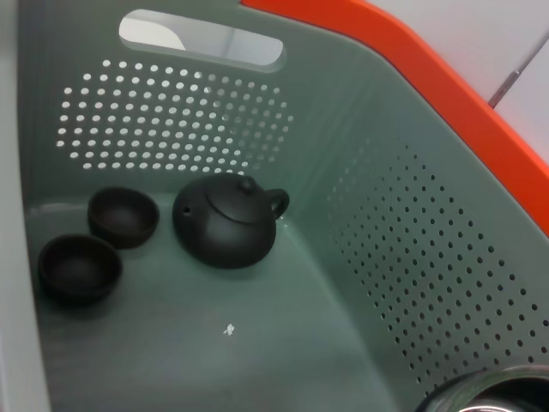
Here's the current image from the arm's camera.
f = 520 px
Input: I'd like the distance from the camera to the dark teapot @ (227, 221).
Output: ~0.372 metres.
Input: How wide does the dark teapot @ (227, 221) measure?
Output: ~0.081 metres.
